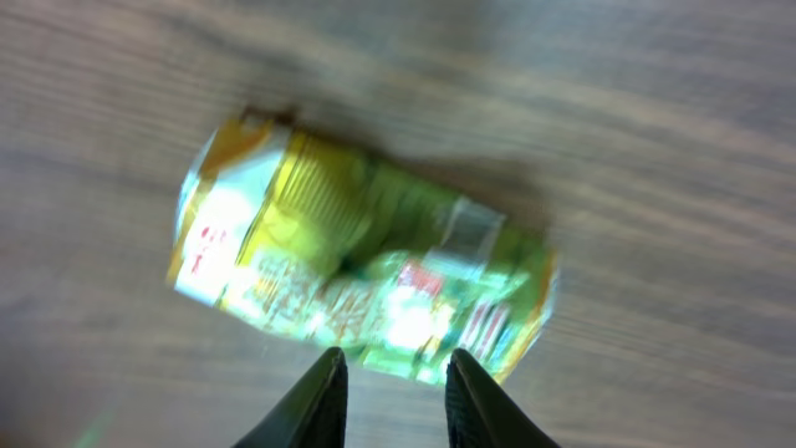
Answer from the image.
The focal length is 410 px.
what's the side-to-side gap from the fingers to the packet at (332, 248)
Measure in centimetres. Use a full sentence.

To line the gripper up with the packet at (332, 248), it needs to move 2.1 cm left.

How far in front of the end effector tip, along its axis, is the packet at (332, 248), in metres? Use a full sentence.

The along-axis distance from the fingertips to the packet at (332, 248) works out to 0.049 m.

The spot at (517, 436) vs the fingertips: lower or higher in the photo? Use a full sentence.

In the photo, the spot at (517, 436) appears lower than the fingertips.

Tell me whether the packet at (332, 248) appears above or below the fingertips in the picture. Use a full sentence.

The packet at (332, 248) appears above the fingertips in the picture.

